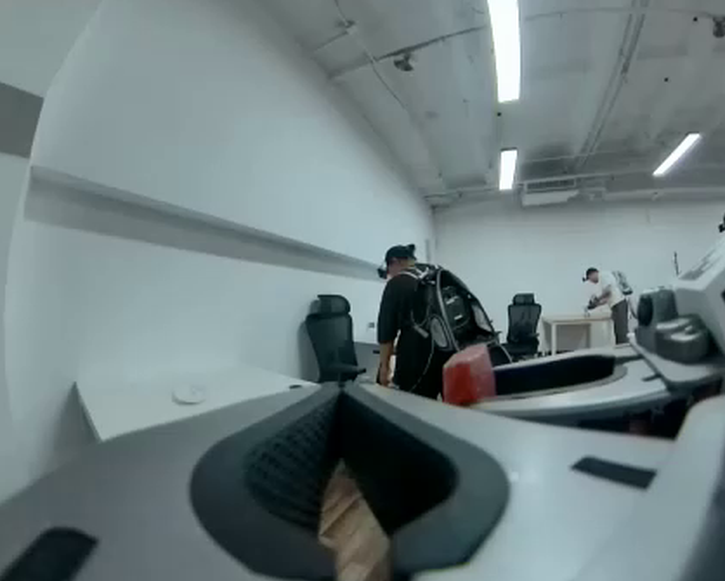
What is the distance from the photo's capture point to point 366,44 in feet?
5.247

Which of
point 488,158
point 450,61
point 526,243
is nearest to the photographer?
point 450,61

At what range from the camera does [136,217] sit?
82.1 centimetres

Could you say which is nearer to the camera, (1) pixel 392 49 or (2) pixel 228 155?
(2) pixel 228 155

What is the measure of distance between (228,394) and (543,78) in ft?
11.935

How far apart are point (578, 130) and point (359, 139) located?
3.084 meters

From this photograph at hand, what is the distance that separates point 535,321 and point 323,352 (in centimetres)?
311.8

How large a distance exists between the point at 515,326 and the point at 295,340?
3.133 meters

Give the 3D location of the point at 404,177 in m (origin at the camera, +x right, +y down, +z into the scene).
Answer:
(0.637, -1.634, 3.572)

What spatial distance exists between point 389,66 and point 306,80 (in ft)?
3.011

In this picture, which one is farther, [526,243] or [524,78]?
[526,243]

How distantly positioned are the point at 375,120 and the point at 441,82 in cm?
82.0

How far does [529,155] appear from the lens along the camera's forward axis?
3.348 metres

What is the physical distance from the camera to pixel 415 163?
347.2 cm

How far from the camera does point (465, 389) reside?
138 millimetres

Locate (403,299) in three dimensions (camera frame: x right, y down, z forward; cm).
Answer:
(21.8, 4.8, 140.1)

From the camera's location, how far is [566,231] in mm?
4130

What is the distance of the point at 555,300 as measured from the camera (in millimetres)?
4203

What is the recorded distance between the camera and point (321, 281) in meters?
1.994

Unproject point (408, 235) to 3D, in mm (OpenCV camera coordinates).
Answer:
(639, -757, 3522)

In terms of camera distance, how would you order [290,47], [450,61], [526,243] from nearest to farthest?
[290,47] → [450,61] → [526,243]

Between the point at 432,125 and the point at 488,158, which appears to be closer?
the point at 432,125

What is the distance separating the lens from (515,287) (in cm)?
447.8
